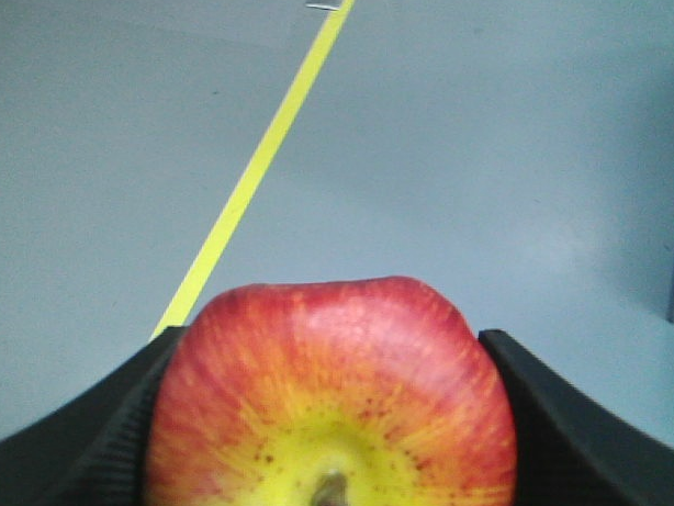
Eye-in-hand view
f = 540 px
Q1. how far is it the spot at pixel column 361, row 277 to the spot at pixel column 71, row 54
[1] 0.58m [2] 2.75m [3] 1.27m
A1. [3] 1.27m

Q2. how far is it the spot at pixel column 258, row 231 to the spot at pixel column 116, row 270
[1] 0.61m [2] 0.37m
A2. [2] 0.37m

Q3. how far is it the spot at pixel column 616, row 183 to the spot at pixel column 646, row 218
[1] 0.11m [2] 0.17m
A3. [1] 0.11m

